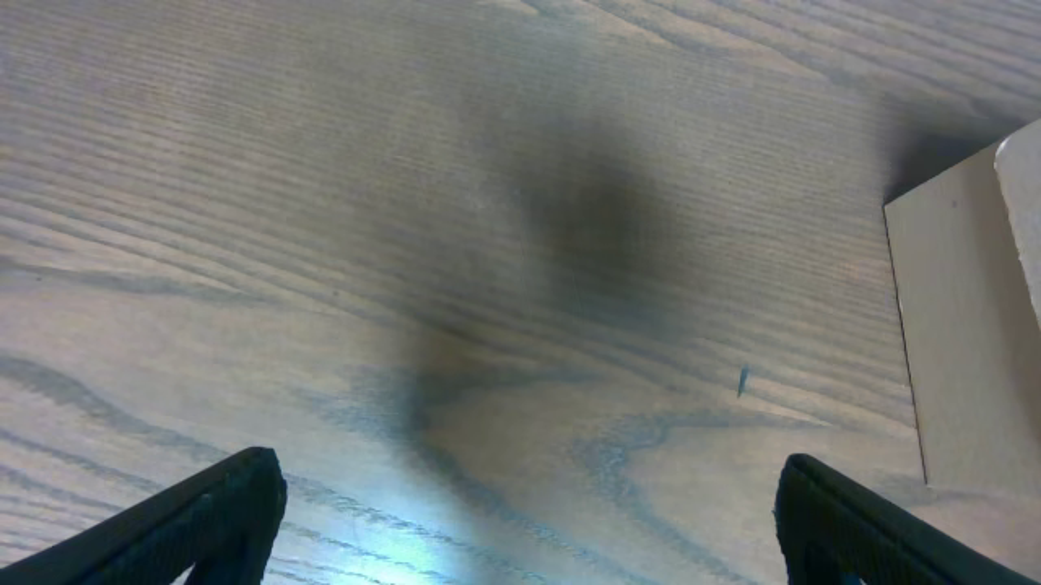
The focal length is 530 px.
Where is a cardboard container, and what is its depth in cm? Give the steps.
Position in the image: (963, 221)
Edge pixels: (962, 161), (962, 488)
Size in pixels = 488 - 161 = 327 px
Real size ≈ 13.3 cm
Distance = focal length · real size / size in pixels = 530 · 13.3 / 327 = 21.6 cm
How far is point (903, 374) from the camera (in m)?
0.242
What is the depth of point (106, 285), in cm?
22.9
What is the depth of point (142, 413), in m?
0.217
